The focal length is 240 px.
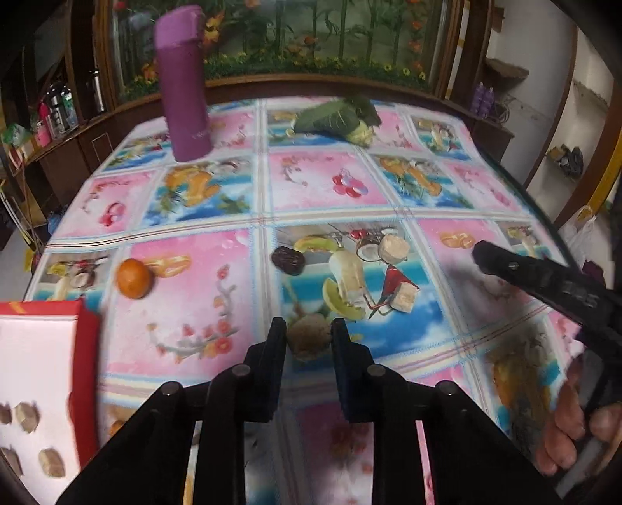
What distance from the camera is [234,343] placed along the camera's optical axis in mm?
146

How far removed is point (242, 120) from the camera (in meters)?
0.356

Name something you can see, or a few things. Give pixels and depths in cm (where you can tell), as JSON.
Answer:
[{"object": "red box", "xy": [39, 349]}, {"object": "leafy green vegetable", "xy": [338, 116], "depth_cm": 31.2}, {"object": "tall purple bottle", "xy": [184, 85], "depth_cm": 20.3}, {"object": "dark date", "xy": [287, 261], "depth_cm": 17.3}]

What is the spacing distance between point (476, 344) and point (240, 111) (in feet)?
1.584

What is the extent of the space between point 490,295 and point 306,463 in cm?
21.0

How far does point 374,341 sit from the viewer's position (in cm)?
15.3

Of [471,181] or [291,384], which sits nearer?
[291,384]

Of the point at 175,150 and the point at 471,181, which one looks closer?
the point at 175,150

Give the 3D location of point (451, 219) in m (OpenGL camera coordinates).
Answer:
(0.166, 0.051, -0.241)

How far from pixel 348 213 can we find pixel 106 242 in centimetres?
26.0

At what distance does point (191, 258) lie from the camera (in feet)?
0.606

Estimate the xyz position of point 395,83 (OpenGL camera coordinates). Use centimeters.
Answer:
(46.0, 95.0, -94.3)

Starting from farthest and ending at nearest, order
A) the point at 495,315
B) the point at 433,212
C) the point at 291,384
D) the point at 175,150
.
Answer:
1. the point at 175,150
2. the point at 433,212
3. the point at 495,315
4. the point at 291,384

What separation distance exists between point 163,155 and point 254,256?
10.65 inches

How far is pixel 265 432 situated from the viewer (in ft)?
0.370

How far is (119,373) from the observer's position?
0.119m

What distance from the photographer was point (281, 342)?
100mm

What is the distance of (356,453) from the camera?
106 millimetres
